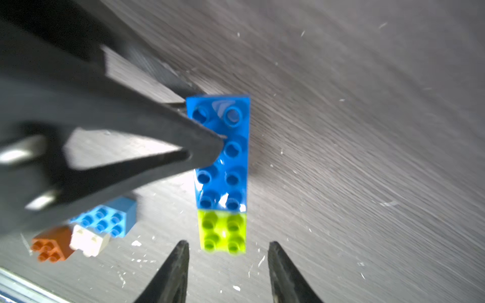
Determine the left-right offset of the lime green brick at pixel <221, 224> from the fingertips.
Roughly 1.5 cm to the left for the lime green brick at pixel <221, 224>.
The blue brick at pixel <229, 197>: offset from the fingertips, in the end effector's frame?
The fingertips will meet the blue brick at pixel <229, 197> after a gripper-frame move of 0.9 cm to the left, 2.2 cm up and 1.5 cm forward.
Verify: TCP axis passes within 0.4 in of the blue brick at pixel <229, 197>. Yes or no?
No
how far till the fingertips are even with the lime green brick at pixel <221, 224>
About 1.4 cm along the axis.
